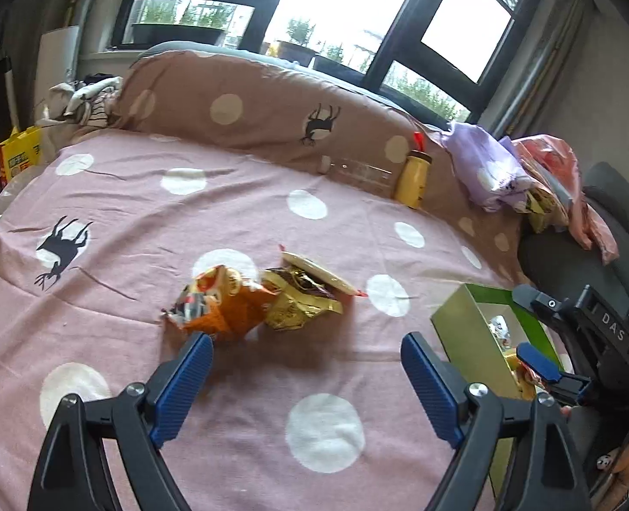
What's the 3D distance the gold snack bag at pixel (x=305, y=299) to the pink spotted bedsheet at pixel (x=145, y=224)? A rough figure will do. Roughly 197 mm in a straight line.
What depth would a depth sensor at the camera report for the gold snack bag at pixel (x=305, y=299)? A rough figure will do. 228 mm, roughly.
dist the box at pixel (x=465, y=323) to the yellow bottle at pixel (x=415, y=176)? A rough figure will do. They're about 407 mm apart.
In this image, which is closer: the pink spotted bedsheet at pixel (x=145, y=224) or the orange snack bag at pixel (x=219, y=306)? The orange snack bag is closest.
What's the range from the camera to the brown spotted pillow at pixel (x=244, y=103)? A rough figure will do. Its depth is about 472 mm.
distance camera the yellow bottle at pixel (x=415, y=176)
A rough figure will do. It's 575 mm away.
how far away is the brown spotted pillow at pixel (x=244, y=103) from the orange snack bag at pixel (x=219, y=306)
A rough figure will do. ~460 mm
